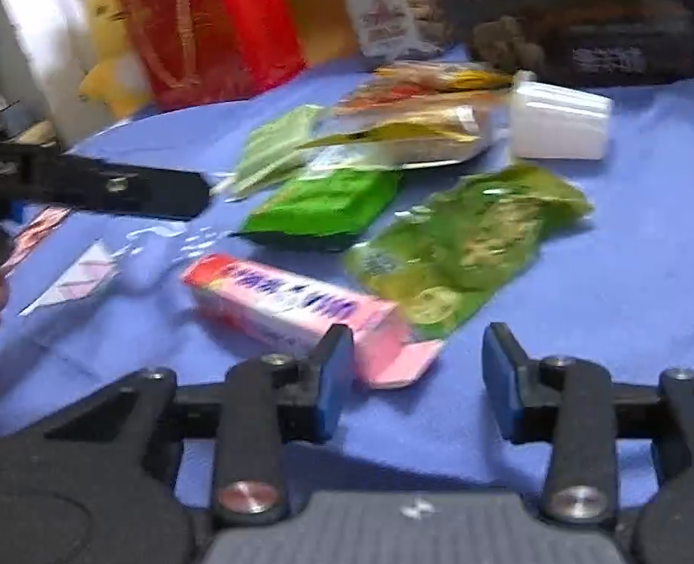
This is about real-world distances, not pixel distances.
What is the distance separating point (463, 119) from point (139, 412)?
0.204 meters

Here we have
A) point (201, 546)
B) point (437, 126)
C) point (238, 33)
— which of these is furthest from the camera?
point (238, 33)

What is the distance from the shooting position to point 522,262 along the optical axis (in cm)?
20.0

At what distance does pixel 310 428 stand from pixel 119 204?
13.7 cm

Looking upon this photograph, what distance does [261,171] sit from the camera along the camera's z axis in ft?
1.188

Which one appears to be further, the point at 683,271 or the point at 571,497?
the point at 683,271

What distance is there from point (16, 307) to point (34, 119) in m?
0.700

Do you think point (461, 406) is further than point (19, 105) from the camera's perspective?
No

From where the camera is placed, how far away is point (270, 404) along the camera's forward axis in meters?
0.084

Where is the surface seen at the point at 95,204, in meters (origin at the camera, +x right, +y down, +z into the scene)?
(-0.093, -0.025, 0.191)

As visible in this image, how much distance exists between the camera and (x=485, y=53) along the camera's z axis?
0.369m

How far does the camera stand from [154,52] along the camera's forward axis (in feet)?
2.167

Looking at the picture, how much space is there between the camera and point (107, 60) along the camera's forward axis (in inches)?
28.43

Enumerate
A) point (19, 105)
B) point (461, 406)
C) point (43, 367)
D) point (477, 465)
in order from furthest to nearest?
point (19, 105) → point (43, 367) → point (461, 406) → point (477, 465)

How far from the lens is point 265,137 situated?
1.260 ft

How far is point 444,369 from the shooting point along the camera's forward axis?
0.182m

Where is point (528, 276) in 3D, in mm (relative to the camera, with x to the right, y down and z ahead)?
(66, -1, 198)

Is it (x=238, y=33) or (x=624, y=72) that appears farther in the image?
(x=238, y=33)

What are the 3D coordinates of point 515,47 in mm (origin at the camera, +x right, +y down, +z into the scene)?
(113, -158, 344)

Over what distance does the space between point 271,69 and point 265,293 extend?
0.493m

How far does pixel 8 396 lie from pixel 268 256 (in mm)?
170

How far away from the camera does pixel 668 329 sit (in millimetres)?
152

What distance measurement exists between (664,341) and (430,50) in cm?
44.6
